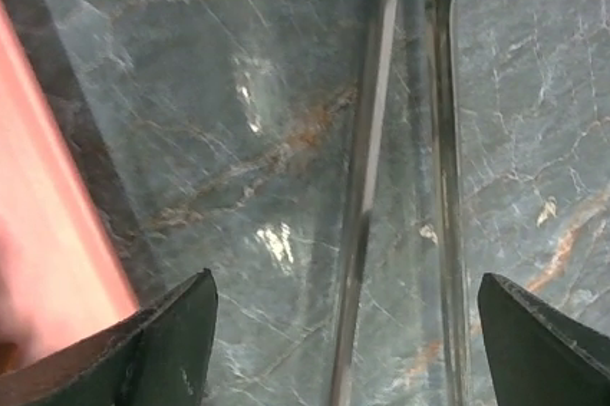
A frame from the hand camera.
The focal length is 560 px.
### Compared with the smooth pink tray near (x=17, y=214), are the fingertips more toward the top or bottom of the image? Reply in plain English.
The fingertips are nearer the bottom of the image than the smooth pink tray near (x=17, y=214).

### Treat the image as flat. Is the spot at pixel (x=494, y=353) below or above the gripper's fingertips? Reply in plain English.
In the image, the spot at pixel (x=494, y=353) is below the gripper's fingertips.

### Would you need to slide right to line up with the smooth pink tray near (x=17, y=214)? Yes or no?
No.

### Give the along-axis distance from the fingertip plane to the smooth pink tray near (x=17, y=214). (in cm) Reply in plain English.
The fingertips would draw even with the smooth pink tray near (x=17, y=214) after a forward move of 1.1 centimeters.

